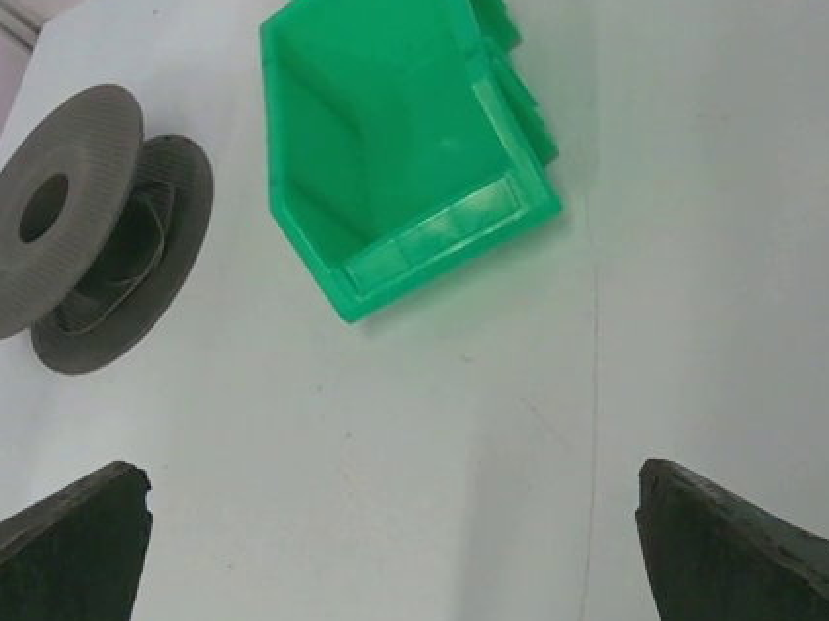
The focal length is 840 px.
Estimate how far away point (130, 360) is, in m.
0.56
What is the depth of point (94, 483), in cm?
12.9
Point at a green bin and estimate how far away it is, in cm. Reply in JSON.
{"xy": [413, 149], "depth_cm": 46.7}
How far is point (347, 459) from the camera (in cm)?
41.5
